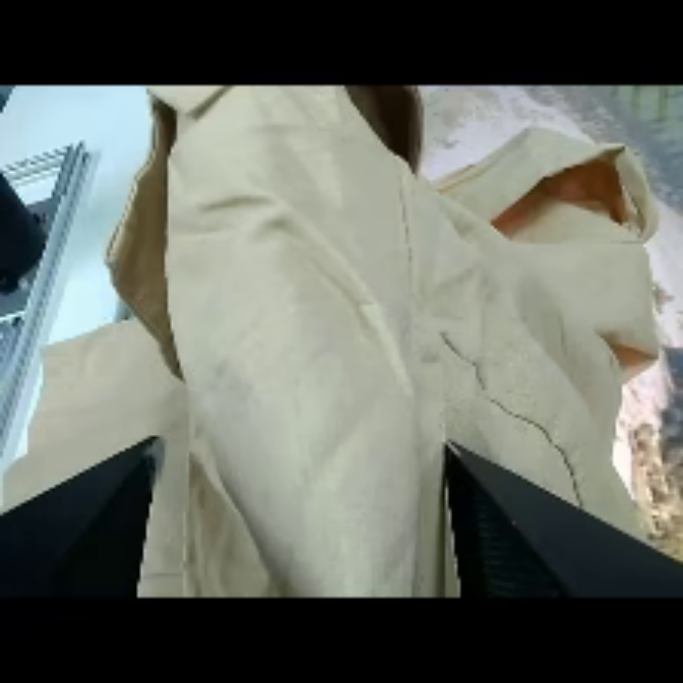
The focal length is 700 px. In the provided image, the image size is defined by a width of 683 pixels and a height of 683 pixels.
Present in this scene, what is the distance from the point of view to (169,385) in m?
0.534

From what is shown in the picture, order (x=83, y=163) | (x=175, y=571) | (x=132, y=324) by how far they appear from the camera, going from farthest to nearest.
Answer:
1. (x=83, y=163)
2. (x=132, y=324)
3. (x=175, y=571)

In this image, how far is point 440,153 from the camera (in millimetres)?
613

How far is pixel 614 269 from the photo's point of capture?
1.427 ft

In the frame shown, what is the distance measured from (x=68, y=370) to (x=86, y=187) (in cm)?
30.2

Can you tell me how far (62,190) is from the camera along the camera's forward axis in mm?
776

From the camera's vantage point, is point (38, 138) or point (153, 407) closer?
point (153, 407)

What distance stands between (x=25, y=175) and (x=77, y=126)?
4.33 inches

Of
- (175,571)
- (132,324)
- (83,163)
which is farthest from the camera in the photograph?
(83,163)

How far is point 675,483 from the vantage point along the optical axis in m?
0.410

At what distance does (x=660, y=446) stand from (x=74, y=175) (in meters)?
0.666

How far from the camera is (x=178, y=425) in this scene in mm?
502

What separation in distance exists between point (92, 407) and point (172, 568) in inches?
6.95

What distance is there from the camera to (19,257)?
0.665 meters

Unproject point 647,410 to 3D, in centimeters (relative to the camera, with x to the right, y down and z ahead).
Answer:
(21.9, 1.9, 43.8)

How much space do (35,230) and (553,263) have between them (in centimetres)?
49.1

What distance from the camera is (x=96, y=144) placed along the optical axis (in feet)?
2.829

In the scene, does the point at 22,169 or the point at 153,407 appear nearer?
the point at 153,407

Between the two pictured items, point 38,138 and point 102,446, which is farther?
point 38,138

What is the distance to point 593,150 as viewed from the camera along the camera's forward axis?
449mm

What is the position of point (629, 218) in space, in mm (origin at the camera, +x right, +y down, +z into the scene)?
(227, -110, 479)

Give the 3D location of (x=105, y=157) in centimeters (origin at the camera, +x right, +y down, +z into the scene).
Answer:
(-22.8, -26.4, 83.1)

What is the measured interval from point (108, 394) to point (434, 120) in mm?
387
